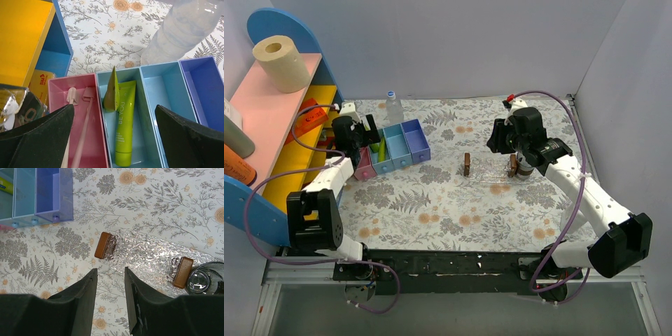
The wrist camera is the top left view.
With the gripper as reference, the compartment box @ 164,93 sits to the right.
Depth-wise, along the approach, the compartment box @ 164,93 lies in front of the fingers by 0.11 m.
